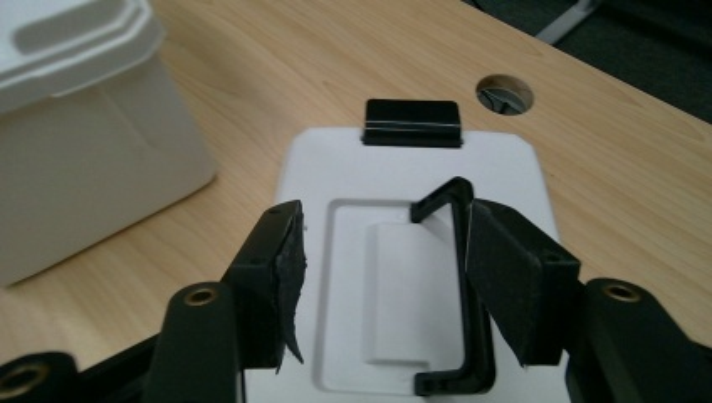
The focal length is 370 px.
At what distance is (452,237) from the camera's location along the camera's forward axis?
224 mm

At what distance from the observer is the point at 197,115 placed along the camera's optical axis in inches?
12.03

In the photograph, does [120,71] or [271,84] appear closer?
[120,71]

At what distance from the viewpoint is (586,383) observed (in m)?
0.065

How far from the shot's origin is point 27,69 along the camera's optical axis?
0.143 m

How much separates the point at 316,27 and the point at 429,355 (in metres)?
0.315

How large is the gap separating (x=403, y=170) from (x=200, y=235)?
145 millimetres

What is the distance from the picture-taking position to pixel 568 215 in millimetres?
254

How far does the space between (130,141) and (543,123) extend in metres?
0.296

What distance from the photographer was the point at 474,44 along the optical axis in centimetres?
34.7

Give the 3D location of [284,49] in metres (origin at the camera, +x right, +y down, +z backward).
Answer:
(-0.067, -0.144, -0.347)

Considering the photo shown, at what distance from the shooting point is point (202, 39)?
0.356 meters

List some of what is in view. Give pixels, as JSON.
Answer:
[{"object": "black handle", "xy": [474, 340]}]

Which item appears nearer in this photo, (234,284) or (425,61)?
(234,284)

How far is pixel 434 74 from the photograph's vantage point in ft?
1.071

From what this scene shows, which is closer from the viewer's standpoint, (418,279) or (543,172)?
(418,279)

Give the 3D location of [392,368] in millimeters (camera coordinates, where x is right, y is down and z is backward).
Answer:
(19, 89, -193)

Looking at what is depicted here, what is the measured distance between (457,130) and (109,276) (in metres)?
0.250
